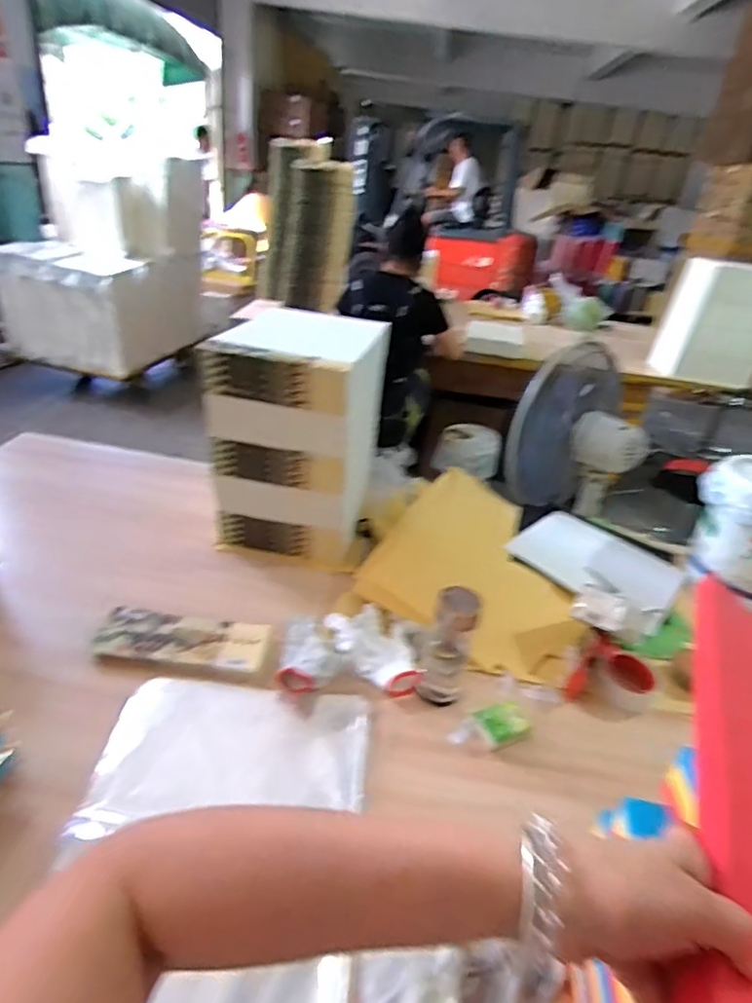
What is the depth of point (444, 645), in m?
0.824
